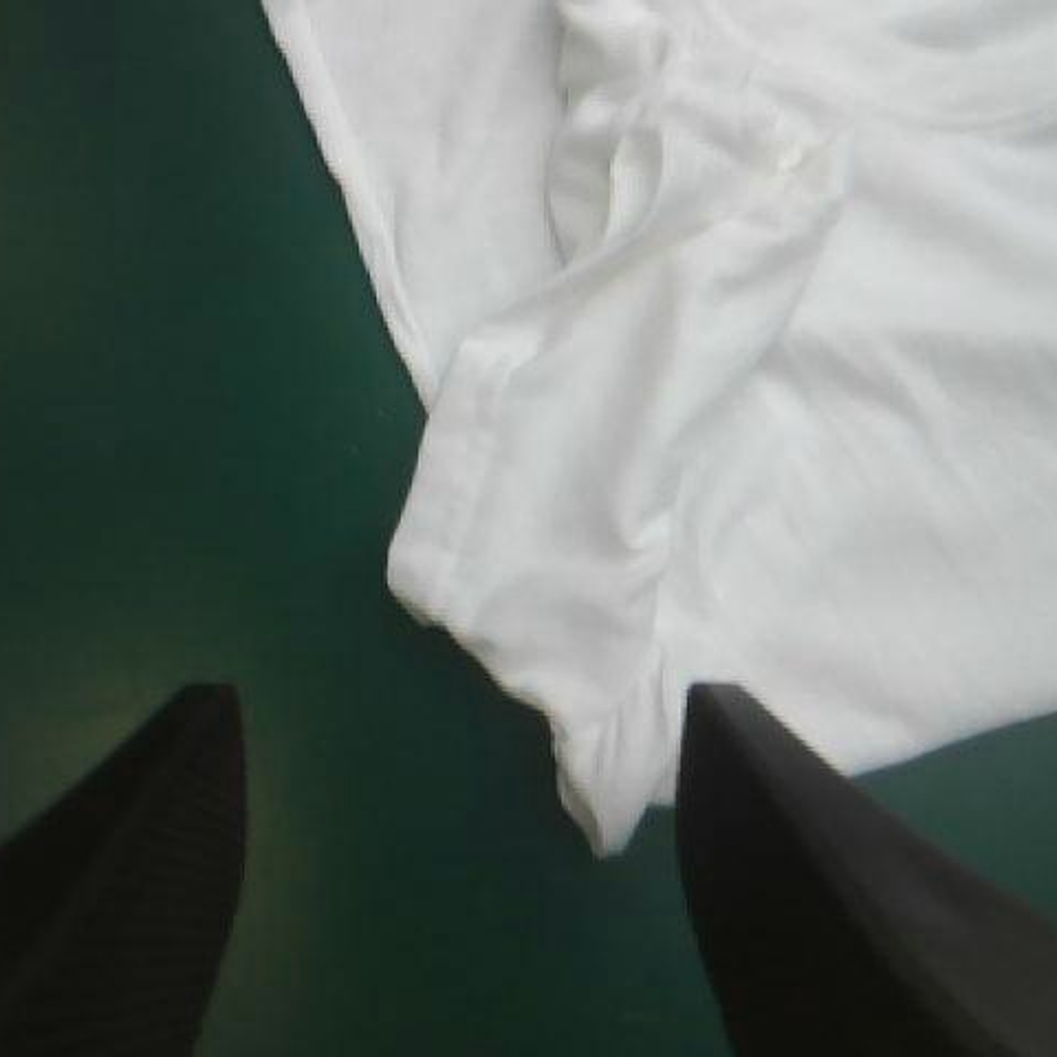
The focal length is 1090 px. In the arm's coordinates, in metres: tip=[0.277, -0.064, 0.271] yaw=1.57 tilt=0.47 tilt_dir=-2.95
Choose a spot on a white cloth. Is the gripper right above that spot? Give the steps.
White cloth: pixel (811, 434)
Going straight down, the gripper lands at: (528, 656)
Offset right in the picture: about 0.079 m
Offset up in the picture: about 0.057 m
Picture right, in the arm's axes = (cos(yaw), sin(yaw)) = (cos(1.57), sin(1.57)) = (0.001, 1.000)
Picture up, in the arm's axes = (-sin(yaw), cos(yaw)) = (-1.000, 0.001)
Move = offset right * picture right + offset up * picture up = 0.079 * (0.001, 1.000) + 0.057 * (-1.000, 0.001) = (-0.057, 0.079) m
Target = tip + move = (0.277, -0.064) + (-0.057, 0.079) = (0.220, 0.015) m
Length of the move = sqrt((-0.057)^2 + 0.079^2) = 0.097 m
Lined up (within 0.02 m)? 0.097 >= 0.02, so no
